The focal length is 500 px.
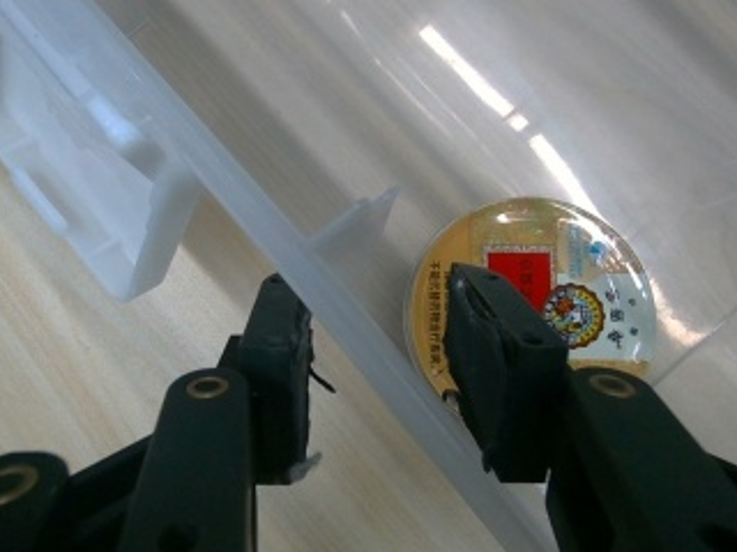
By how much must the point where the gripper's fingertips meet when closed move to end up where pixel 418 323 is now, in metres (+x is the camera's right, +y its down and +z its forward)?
(0.013, 0.007, 0.033)

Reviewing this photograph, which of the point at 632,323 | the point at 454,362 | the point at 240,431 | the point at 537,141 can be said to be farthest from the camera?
the point at 537,141

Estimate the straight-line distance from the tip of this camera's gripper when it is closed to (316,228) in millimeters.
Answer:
66

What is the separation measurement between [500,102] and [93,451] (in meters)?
0.185

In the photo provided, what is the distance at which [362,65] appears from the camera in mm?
179

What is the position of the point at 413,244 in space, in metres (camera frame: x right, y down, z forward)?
(0.015, -0.011, 0.172)

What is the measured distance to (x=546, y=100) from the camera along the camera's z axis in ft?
0.591

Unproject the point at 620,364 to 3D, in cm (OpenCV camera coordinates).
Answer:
(7.1, 2.5, 14.5)

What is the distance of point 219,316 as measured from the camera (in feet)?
0.550

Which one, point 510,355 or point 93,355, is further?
point 93,355

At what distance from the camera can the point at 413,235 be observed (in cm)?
17.3

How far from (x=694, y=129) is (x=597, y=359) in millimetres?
96

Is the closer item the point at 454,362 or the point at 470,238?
the point at 454,362

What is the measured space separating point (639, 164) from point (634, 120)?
0.016m

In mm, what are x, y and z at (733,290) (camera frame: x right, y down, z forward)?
(122, 5, 175)

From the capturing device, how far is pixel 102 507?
0.192ft

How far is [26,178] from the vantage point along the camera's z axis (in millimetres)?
118

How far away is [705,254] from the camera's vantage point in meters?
0.176

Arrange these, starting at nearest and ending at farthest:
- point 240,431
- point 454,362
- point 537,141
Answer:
point 240,431, point 454,362, point 537,141

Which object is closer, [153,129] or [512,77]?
[153,129]

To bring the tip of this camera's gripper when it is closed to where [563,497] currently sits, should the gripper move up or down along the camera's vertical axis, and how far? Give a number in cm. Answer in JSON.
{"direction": "down", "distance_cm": 2.4}

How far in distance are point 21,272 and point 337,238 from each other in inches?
4.39

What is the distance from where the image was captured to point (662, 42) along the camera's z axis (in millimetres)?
184

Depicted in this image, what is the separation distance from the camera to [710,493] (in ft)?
0.173

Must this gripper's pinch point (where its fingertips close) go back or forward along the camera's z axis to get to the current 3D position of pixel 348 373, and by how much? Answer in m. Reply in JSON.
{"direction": "forward", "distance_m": 0.054}

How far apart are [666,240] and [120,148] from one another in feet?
0.566

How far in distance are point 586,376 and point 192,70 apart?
0.543 feet
